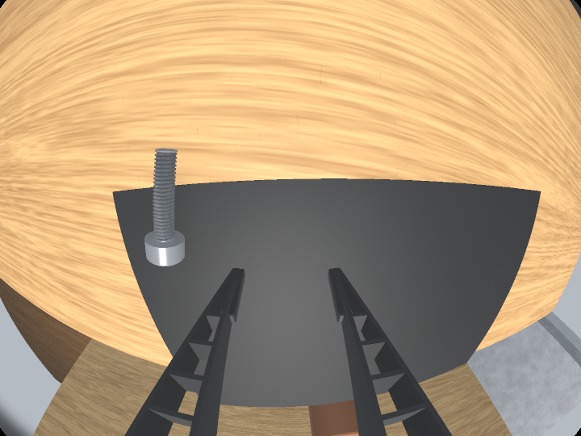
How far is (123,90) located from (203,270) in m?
0.12

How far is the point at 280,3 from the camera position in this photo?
0.08 metres

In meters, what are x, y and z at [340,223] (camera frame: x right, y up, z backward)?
(0.027, -0.003, -0.120)

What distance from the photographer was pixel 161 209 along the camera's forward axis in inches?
3.80

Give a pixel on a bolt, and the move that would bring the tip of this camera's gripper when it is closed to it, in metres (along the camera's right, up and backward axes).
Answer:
(164,236), offset (-0.063, 0.015, -0.003)

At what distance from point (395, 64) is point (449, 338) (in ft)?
0.83

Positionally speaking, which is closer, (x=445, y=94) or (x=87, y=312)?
(x=445, y=94)

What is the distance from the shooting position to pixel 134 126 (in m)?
0.10

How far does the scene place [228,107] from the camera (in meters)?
0.10

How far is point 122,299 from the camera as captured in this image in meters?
0.14

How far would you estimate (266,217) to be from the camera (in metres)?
0.12

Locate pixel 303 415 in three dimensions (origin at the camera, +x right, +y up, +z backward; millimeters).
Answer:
(31, -457, -373)

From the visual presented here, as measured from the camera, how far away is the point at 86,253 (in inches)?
4.78

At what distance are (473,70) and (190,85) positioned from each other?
17.8cm

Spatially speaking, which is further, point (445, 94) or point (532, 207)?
point (532, 207)

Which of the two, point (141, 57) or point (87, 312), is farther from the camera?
point (87, 312)

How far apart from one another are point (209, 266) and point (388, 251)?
0.11 m

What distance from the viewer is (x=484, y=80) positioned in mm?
92
